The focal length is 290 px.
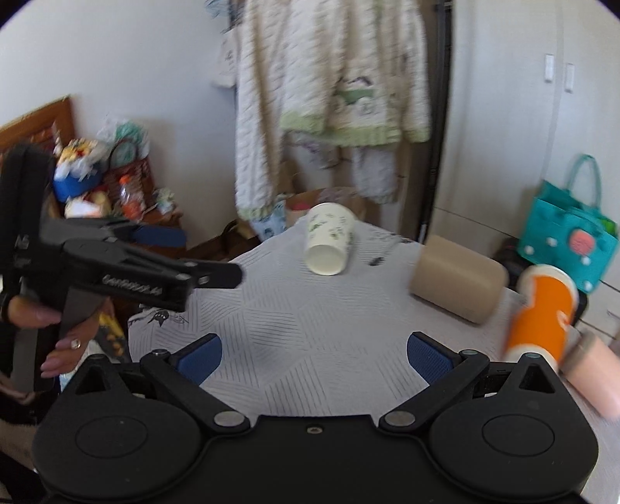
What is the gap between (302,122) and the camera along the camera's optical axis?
0.616m

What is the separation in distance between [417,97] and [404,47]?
176 millimetres

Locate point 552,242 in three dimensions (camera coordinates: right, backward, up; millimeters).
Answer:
(656, -588, 77)

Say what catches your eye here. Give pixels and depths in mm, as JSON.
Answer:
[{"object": "cluttered wooden stand", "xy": [101, 186], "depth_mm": 870}]

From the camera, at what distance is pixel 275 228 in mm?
1271

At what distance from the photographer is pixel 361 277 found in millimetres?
373

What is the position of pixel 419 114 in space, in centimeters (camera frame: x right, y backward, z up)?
(34.1, -78.9, 50.1)

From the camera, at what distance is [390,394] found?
0.243 meters

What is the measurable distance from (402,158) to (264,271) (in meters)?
0.915

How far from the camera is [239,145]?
86.1 cm

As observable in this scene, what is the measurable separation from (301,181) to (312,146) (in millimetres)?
288

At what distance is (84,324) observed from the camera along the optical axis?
0.159 meters

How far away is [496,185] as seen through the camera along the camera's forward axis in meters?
0.791

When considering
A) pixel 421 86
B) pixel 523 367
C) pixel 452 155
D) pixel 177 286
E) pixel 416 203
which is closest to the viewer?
pixel 523 367

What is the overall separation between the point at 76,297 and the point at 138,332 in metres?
0.166

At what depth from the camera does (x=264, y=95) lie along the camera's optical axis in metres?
0.795

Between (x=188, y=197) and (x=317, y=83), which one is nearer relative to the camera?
(x=317, y=83)
